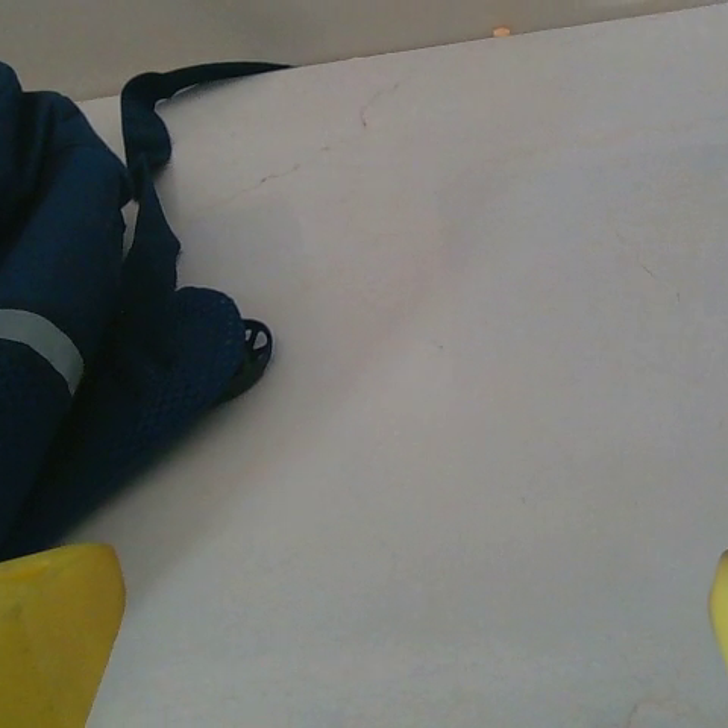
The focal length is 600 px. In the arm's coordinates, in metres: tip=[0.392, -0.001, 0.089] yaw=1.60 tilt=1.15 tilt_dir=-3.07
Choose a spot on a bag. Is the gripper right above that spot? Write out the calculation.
Bag: at (3, 396)
Where the gripper would land: (446, 680)
Gap right in the image: about -0.115 m
Gap up in the image: about 0.060 m
Image right, in the arm's axes = (cos(yaw), sin(yaw)) = (cos(1.60), sin(1.60)) = (-0.029, 1.000)
Image up, in the arm's axes = (-sin(yaw), cos(yaw)) = (-1.000, -0.029)
Move = gap right * image right + gap up * image up = -0.115 * (-0.029, 1.000) + 0.060 * (-1.000, -0.029) = (-0.057, -0.117) m
Goal = tip + move = (0.392, -0.001) + (-0.057, -0.117) = (0.335, -0.118) m
Distance to move = sqrt((-0.057)^2 + (-0.117)^2) = 0.130 m
Lined up (within 0.02 m)? 0.130 >= 0.02, so no
